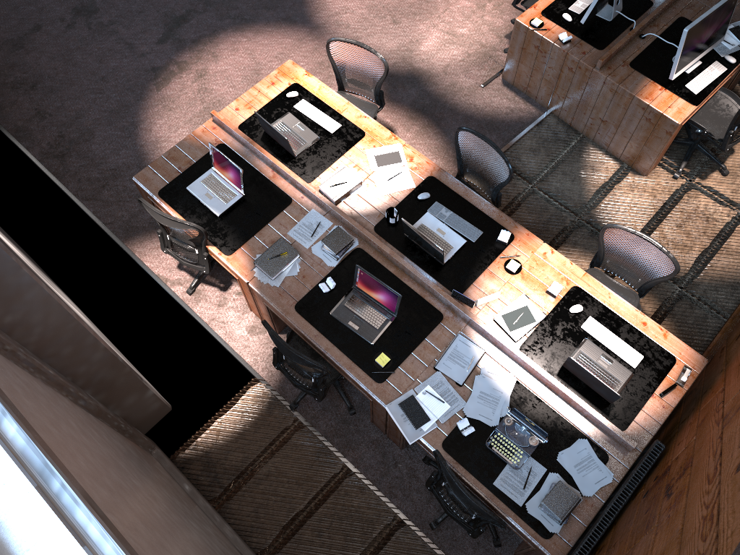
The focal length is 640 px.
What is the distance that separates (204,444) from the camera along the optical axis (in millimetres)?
4863

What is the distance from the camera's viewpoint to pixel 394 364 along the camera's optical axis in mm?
4348

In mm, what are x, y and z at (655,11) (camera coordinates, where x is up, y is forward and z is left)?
(2387, 5744, -2562)

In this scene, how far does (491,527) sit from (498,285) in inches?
66.8

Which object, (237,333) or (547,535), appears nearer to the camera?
(547,535)

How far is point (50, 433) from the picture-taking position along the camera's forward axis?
2.37 metres

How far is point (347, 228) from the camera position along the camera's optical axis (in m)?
4.85

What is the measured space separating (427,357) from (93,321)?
2.87m

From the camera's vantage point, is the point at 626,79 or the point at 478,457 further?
the point at 626,79

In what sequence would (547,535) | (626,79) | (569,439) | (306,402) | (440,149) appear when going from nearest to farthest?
(547,535), (569,439), (306,402), (626,79), (440,149)

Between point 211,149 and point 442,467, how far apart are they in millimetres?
2867

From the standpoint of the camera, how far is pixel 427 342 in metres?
4.42

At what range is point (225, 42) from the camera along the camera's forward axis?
6.75m

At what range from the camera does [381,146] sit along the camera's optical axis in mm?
5197

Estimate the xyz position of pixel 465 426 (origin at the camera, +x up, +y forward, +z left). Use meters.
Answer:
(-0.96, 4.13, -0.61)

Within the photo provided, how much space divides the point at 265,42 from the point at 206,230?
2.84 meters

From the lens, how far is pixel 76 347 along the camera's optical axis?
3458mm

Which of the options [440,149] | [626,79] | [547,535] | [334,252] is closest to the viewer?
[547,535]

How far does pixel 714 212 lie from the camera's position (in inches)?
227

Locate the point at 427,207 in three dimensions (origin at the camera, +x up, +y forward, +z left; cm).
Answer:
(53, 492, -44)

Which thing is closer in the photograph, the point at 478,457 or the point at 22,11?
the point at 478,457

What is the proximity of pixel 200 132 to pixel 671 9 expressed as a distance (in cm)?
439

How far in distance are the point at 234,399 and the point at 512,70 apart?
161 inches
